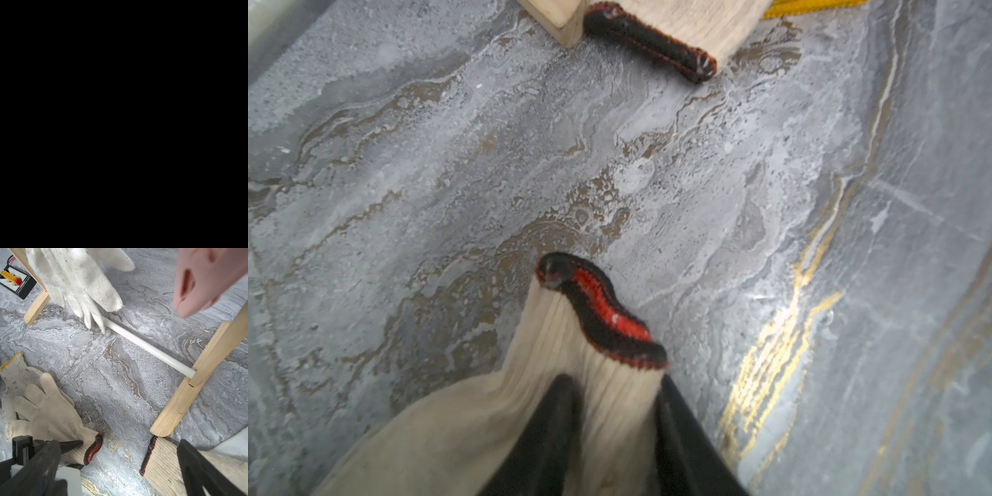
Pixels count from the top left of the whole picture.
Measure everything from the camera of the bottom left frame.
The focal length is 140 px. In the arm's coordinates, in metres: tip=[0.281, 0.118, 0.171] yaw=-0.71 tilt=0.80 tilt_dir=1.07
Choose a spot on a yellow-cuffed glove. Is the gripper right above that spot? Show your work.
Yellow-cuffed glove: pixel (13, 370)
Spot straight below the gripper: (139, 429)
Offset right in the image: about -0.309 m
Offset up in the image: about 0.122 m
Image right, in the arm's axes = (cos(yaw), sin(yaw)) = (cos(-0.71), sin(-0.71)) = (0.758, -0.652)
Image up, in the arm's axes = (-sin(yaw), cos(yaw)) = (0.652, 0.758)
Move = offset right * image right + offset up * image up = -0.309 * (0.758, -0.652) + 0.122 * (0.652, 0.758) = (-0.155, 0.294) m
Goal = tip + move = (0.281, 0.118) + (-0.155, 0.294) = (0.126, 0.412) m
Length of the move = sqrt((-0.155)^2 + 0.294^2) = 0.332 m
Lined up (within 0.02 m)? 0.332 >= 0.02, so no
